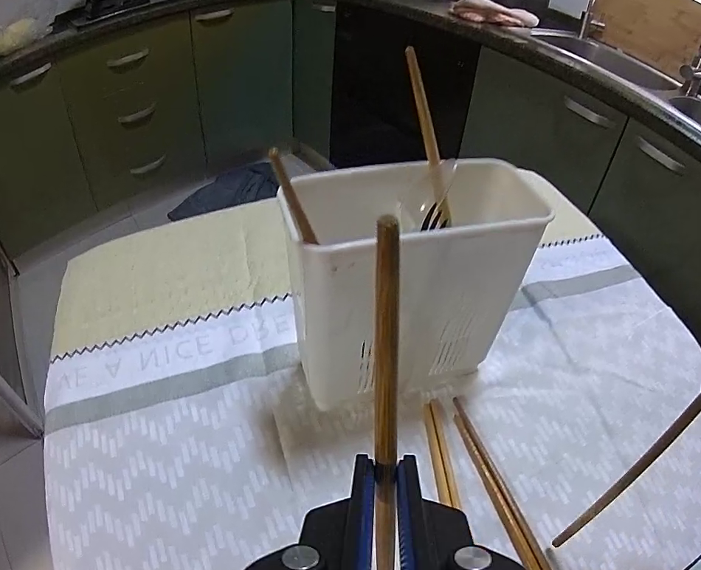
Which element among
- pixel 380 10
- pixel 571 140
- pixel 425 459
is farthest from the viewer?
pixel 380 10

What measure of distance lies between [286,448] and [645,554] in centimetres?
27.7

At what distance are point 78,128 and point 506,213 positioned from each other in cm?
155.3

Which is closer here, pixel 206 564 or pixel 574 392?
pixel 206 564

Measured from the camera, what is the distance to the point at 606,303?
1.348 feet

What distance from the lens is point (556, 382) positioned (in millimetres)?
341

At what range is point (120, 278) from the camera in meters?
0.41

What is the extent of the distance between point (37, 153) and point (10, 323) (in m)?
0.57

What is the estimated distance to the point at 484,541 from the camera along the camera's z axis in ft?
0.82

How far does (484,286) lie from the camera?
0.26m

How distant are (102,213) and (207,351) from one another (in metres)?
1.54

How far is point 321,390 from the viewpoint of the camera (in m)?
0.29

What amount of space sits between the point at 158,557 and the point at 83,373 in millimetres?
173

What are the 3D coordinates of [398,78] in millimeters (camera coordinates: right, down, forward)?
(131, -625, 1262)

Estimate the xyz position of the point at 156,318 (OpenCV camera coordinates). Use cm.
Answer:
(-17.2, 2.5, 37.6)

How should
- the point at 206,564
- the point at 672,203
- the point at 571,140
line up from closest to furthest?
the point at 206,564, the point at 672,203, the point at 571,140

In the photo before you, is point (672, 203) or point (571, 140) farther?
point (571, 140)

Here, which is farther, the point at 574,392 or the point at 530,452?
the point at 574,392

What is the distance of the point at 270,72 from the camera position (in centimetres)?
165.9

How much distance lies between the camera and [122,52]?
1.24m

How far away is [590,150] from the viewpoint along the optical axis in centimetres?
85.4

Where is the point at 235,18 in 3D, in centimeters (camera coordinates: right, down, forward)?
(-42.2, -98.2, 141.0)

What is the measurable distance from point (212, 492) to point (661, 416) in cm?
37.1
